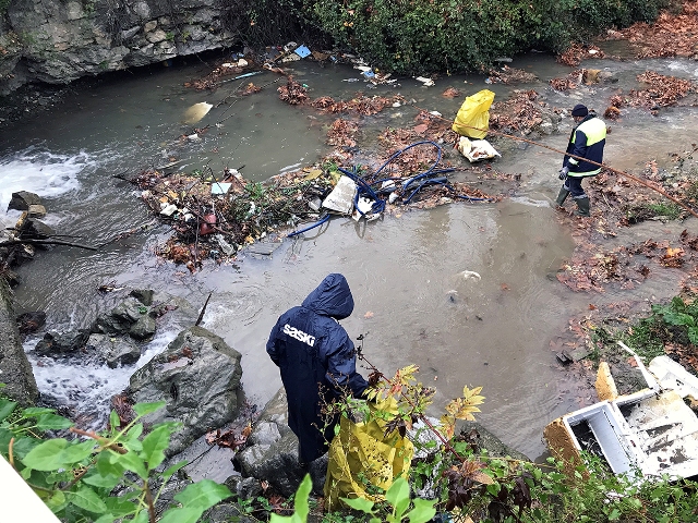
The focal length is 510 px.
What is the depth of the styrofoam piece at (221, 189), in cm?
826.2
